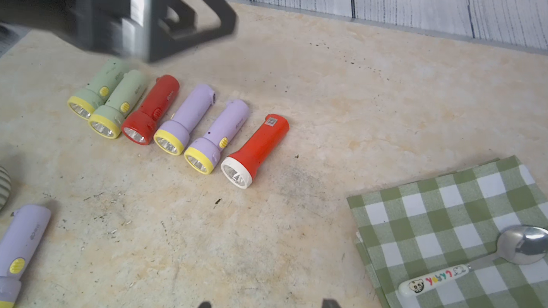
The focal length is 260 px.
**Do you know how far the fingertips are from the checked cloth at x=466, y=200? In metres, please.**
approximately 0.323 metres

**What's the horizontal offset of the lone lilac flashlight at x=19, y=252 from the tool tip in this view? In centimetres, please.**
31.4 centimetres left

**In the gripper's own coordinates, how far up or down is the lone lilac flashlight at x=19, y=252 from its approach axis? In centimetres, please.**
15.3 centimetres down

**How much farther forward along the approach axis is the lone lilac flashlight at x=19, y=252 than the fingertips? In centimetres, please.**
approximately 17.4 centimetres

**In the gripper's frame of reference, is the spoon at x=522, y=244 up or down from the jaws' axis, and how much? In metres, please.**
0.113 metres down

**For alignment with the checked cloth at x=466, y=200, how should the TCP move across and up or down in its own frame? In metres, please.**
0.236 metres right and 0.095 metres down

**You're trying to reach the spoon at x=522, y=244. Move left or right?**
right

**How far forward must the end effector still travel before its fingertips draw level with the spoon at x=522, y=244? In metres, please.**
approximately 0.149 metres

